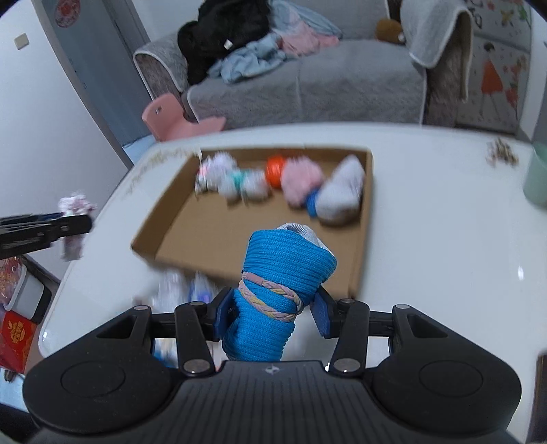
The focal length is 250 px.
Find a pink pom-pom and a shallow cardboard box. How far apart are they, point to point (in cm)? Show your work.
Pink pom-pom: at (303, 176), depth ~ 30.5 cm
Shallow cardboard box: at (190, 232), depth ~ 34.9 cm
Difference in the image plane ~ 16.9 cm
Depth difference = 34.9 - 30.5 = 4.4 cm
Distance = sqrt(difference in the image plane**2 + depth difference**2) = sqrt(16.9**2 + 4.4**2) = 17.5 cm
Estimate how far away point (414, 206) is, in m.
0.300
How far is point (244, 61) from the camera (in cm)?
89.1
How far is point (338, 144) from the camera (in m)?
0.411
